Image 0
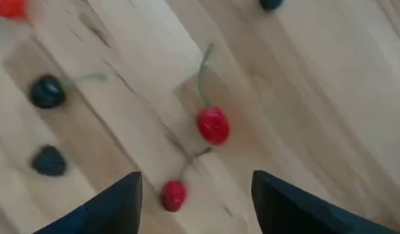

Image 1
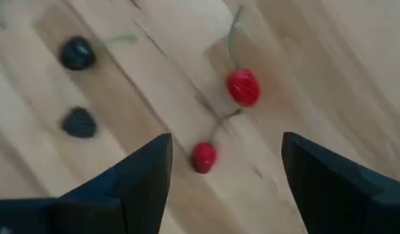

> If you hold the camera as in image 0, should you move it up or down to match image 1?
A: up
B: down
B
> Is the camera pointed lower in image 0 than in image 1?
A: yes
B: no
B
